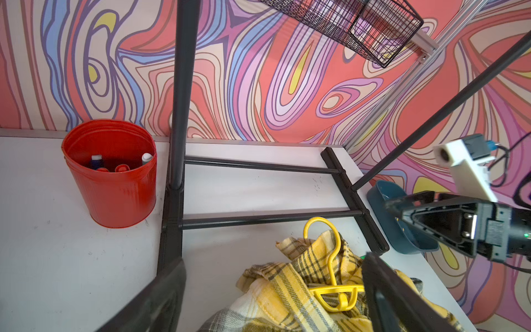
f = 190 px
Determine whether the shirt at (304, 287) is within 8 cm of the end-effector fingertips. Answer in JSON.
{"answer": false}

